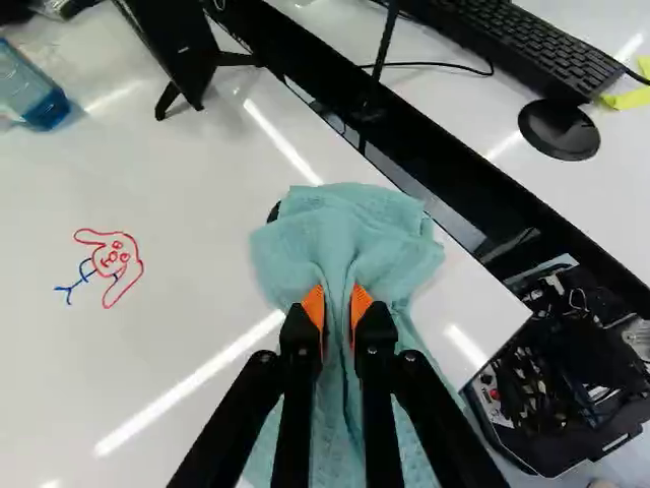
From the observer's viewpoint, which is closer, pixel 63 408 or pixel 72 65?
pixel 63 408

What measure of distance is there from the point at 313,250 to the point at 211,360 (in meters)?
0.124

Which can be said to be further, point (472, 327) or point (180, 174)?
point (180, 174)

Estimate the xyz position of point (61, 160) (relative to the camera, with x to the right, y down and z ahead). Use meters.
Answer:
(-0.328, -0.113, 0.281)

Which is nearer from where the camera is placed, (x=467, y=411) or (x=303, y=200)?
(x=303, y=200)

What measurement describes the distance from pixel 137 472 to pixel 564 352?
3.238 ft

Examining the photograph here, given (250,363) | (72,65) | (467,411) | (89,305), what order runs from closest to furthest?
1. (250,363)
2. (89,305)
3. (72,65)
4. (467,411)

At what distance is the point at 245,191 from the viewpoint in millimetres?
256

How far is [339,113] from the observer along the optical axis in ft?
1.004

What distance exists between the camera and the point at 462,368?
0.191m

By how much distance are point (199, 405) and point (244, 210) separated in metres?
0.174

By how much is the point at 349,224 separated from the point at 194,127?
239mm

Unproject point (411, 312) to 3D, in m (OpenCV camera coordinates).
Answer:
(0.066, 0.050, 0.207)

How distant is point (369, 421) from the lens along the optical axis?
9.4 centimetres

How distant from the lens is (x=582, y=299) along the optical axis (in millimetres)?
730

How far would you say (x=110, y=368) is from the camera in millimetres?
200

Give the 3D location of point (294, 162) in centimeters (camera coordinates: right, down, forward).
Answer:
(-4.5, -10.1, 26.7)

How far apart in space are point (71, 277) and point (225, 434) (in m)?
0.259

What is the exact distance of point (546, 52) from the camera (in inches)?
10.36

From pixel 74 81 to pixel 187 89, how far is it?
0.274 m

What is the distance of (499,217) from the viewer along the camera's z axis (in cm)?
25.9

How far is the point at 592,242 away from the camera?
0.709ft

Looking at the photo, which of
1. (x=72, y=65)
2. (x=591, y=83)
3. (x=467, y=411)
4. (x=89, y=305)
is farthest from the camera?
(x=467, y=411)
